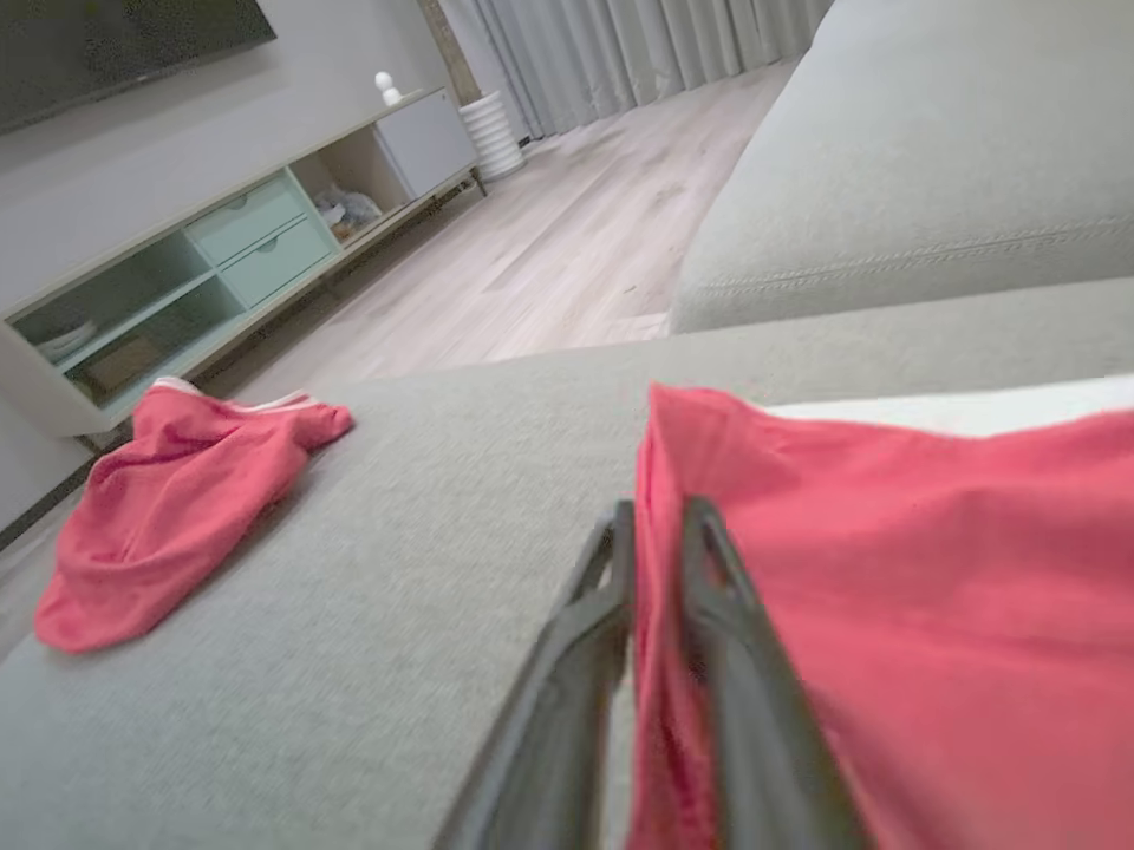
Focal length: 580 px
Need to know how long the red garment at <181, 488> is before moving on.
179 millimetres.
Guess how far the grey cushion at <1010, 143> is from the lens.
438 millimetres.
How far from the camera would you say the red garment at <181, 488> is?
320 millimetres.
